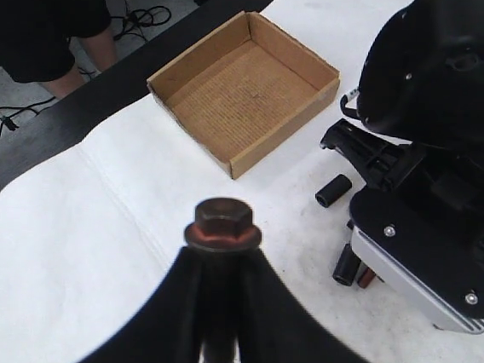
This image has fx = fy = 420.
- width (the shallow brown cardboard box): 16 centimetres
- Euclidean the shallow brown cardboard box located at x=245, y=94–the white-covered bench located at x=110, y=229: 22 centimetres
